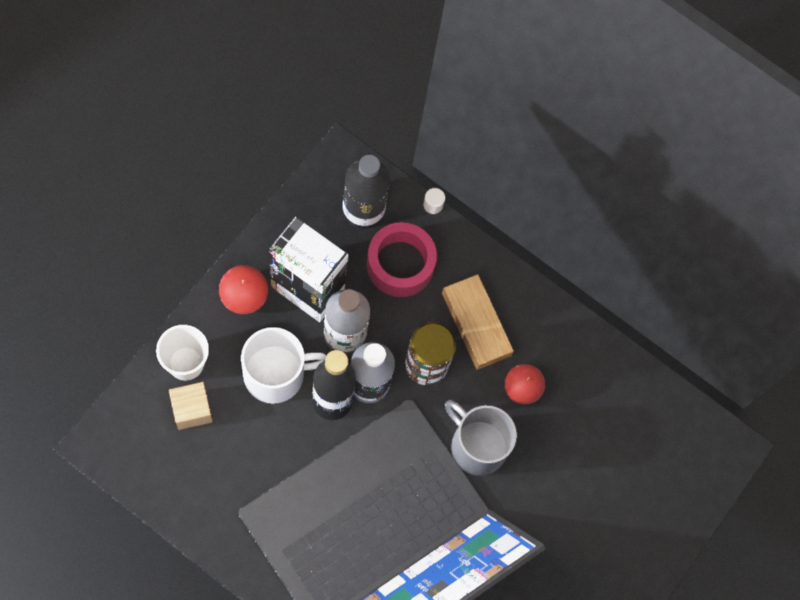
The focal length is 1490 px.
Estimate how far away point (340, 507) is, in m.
2.176
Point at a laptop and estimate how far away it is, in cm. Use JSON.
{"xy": [385, 521], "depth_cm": 217.3}
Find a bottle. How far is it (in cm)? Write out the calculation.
Position in the image: (365, 192)
Opposite edges: (344, 189), (387, 194)
Size in pixels = sqrt((387 - 344)**2 + (194 - 189)**2) = 43 px
Real size ~ 6.5 cm
Depth = focal length * real size / size in pixels = 1490 * 6.5 / 43 = 225.2 cm
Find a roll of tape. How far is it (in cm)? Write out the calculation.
Position in the image: (411, 238)
Opposite edges: (402, 223), (402, 296)
Size in pixels = 296 - 223 = 73 px
Real size ~ 11.2 cm
Depth = focal length * real size / size in pixels = 1490 * 11.2 / 73 = 228.6 cm
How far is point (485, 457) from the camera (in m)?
2.221
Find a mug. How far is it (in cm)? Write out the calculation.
Position in the image: (275, 365)
Opposite edges: (250, 391), (296, 338)
Size in pixels = sqrt((296 - 250)**2 + (391 - 338)**2) = 70 px
Real size ~ 10.2 cm
Depth = focal length * real size / size in pixels = 1490 * 10.2 / 70 = 217.1 cm
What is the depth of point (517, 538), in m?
2.064
